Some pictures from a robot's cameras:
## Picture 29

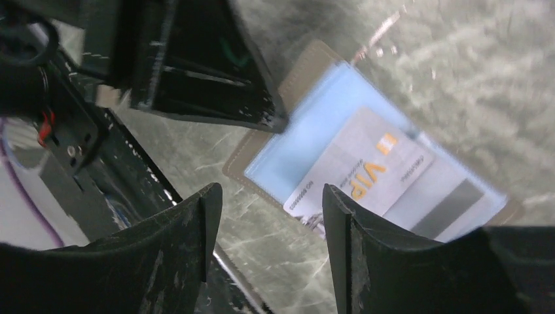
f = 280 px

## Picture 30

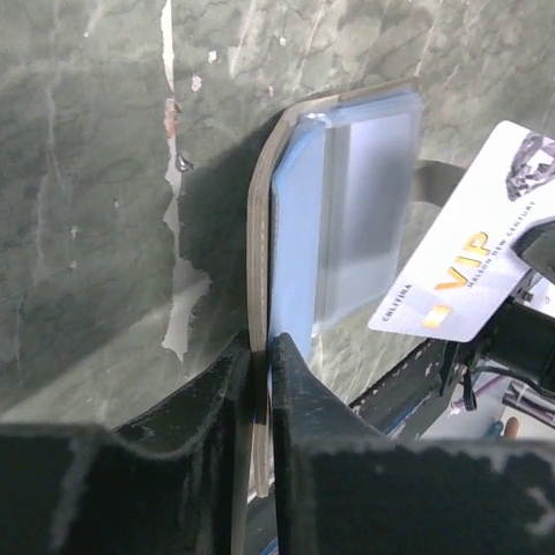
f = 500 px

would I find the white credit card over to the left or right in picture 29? Right
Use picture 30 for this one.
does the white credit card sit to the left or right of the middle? Right
